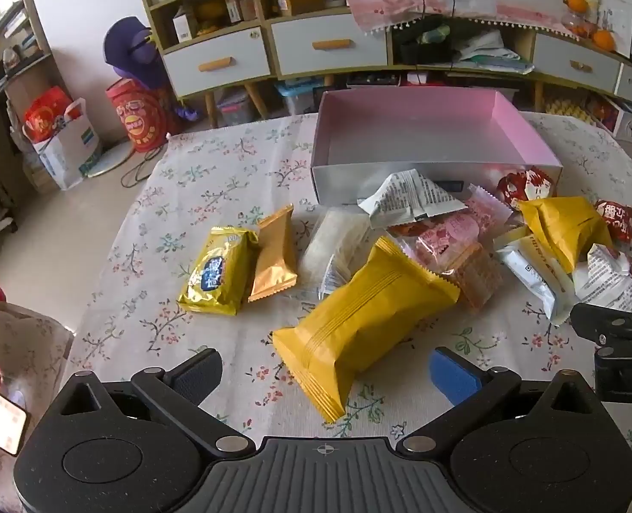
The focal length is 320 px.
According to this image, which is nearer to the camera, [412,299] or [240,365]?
[412,299]

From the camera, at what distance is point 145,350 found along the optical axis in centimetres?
23.7

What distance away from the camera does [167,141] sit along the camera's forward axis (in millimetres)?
1211

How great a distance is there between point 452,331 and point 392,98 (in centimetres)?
32.3

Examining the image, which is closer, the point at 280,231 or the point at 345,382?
the point at 345,382

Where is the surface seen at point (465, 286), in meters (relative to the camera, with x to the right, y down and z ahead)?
(0.101, 0.020, 0.199)

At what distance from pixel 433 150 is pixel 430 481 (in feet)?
1.19

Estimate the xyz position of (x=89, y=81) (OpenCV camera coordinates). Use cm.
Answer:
(-111.8, -88.1, 109.8)

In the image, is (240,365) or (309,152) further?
(309,152)

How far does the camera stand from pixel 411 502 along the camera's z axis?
40 millimetres

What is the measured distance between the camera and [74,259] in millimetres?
906

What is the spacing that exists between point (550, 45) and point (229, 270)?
1.29 metres

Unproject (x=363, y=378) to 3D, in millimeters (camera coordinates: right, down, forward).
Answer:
(31, 81, 199)

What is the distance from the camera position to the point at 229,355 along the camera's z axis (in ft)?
0.74

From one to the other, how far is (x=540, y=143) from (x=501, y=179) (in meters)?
0.11

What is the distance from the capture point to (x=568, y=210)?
195mm

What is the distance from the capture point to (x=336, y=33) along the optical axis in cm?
84.0

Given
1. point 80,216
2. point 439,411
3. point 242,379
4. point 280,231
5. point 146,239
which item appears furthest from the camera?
point 80,216

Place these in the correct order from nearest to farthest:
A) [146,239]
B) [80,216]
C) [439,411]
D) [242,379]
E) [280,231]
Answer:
[439,411], [242,379], [280,231], [146,239], [80,216]

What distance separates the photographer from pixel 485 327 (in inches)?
8.00

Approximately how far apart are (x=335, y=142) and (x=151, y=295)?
10.83 inches

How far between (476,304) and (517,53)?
3.994 feet

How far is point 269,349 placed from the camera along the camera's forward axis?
0.737 feet
